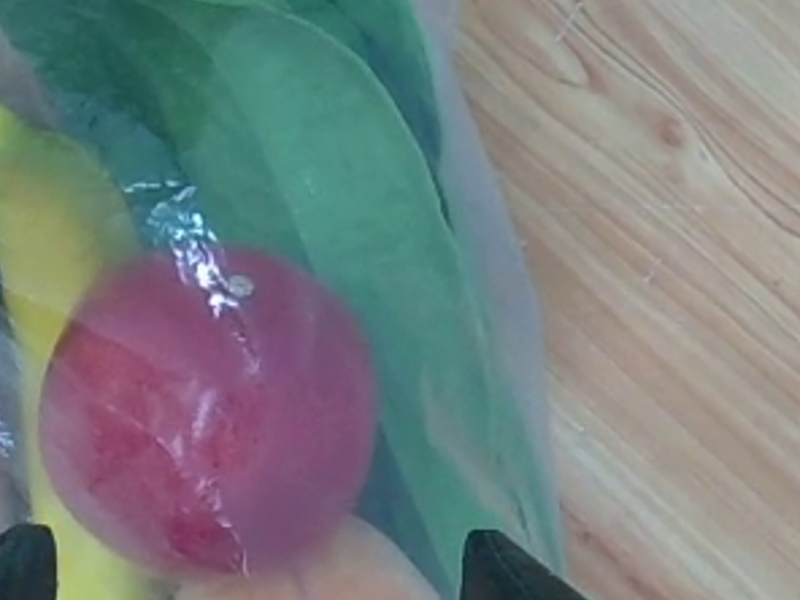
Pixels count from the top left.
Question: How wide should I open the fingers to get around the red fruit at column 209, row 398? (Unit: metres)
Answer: My estimate is 0.071 metres.

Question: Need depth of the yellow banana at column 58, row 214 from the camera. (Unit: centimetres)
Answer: Estimated at 22.9 centimetres.

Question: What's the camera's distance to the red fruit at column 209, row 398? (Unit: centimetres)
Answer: The depth is 21.0 centimetres.

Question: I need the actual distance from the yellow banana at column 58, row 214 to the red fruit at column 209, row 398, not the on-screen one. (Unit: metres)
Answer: Around 0.057 metres, point to point.

